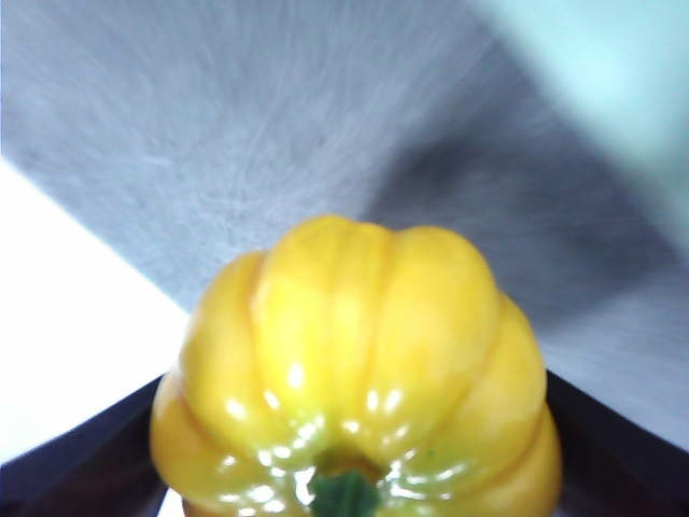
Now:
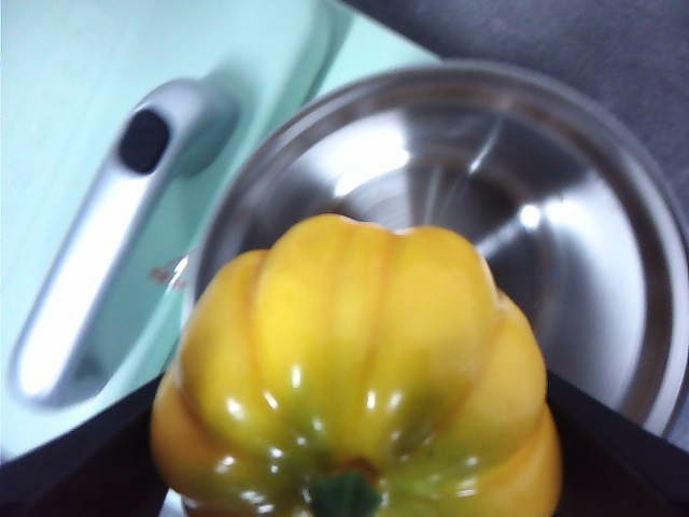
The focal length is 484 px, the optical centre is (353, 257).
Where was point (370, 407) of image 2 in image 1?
moved
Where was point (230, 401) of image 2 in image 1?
moved
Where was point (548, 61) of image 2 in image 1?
out of view
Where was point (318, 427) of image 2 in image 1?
moved
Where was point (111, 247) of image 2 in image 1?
out of view
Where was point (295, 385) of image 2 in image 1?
moved
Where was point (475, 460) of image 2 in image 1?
moved
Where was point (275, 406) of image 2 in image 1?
moved
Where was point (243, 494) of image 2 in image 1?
moved
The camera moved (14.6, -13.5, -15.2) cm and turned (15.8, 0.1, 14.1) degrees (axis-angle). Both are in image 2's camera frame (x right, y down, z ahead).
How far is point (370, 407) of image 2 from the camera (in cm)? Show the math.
Match in image 1: it moved, so can't triangulate
Estimated depth ≈ 7.0 cm
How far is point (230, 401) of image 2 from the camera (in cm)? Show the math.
Match in image 1: it moved, so can't triangulate
Estimated depth ≈ 7.3 cm
